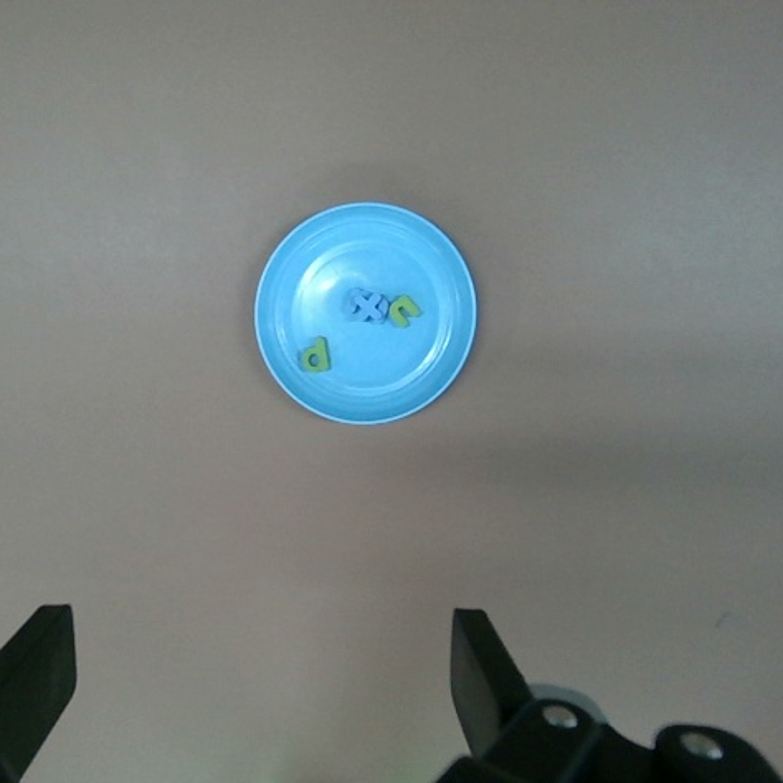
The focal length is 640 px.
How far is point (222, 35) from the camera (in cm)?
56.9
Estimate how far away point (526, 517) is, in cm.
62.2
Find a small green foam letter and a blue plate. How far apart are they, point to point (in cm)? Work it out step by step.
Small green foam letter: pixel (314, 359), depth: about 60.8 cm
Blue plate: pixel (365, 313), depth: about 59.5 cm
Offset across the image: about 6.3 cm
Depth offset = 60.8 - 59.5 = 1.3 cm
Total distance = sqrt(offset across the image^2 + depth offset^2) = sqrt(6.3^2 + 1.3^2) = 6.4 cm
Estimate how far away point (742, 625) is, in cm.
62.2
